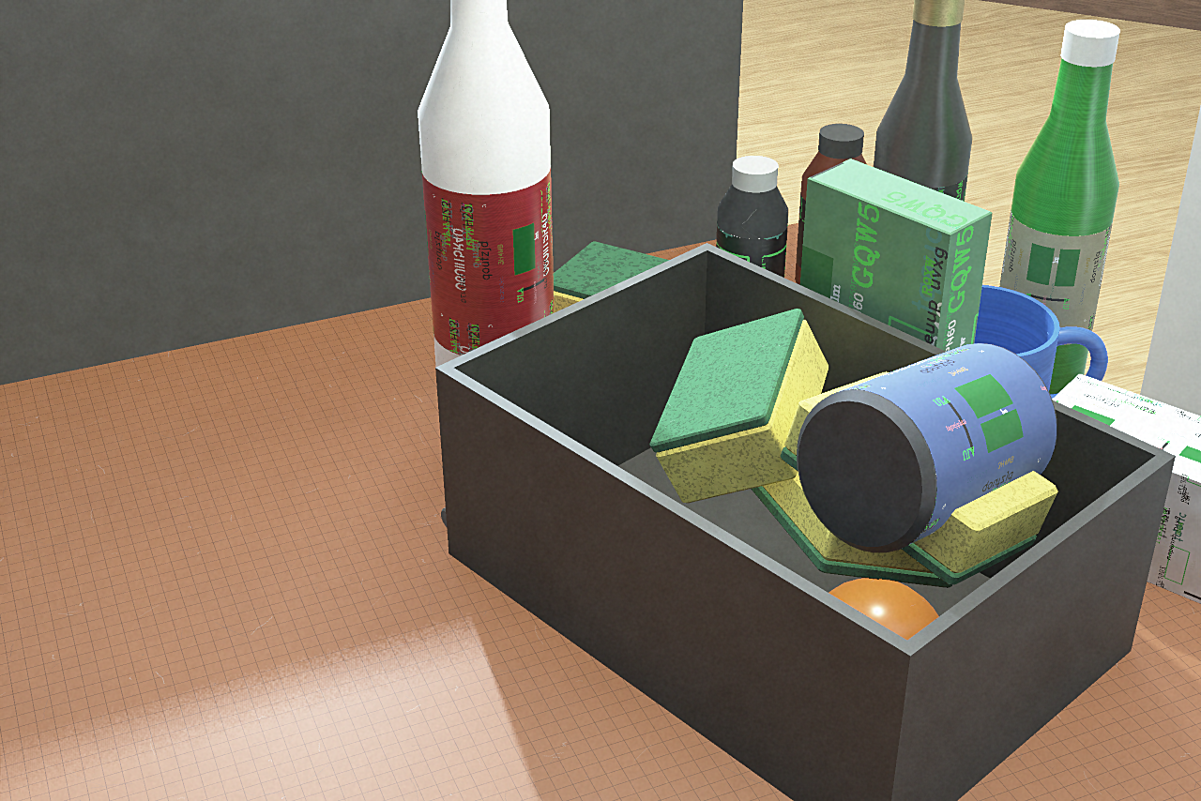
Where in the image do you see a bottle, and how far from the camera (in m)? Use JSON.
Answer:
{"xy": [1068, 195], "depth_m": 0.930}

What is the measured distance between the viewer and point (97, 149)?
1223mm

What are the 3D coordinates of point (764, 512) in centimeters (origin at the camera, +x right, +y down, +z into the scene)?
(9.2, 6.3, 90.2)

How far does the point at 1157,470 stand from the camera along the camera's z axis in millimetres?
733

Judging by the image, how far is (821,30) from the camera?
11.305 feet

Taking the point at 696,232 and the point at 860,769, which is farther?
the point at 696,232

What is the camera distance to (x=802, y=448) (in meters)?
0.718

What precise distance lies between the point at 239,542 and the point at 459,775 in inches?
8.72

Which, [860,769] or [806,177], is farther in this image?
[806,177]

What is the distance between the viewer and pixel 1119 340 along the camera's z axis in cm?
233.7

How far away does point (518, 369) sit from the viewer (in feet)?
2.777

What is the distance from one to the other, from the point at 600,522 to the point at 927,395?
165mm

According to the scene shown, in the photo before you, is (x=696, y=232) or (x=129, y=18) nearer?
(x=129, y=18)

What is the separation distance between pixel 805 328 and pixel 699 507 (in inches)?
5.29

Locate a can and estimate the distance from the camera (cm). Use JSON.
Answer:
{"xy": [923, 444], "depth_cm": 67.5}

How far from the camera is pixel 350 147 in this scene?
4.281ft

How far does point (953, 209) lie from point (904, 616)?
0.229m

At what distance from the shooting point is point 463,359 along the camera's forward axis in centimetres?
81.8

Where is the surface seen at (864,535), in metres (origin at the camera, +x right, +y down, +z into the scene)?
(0.116, 0.059, 0.704)
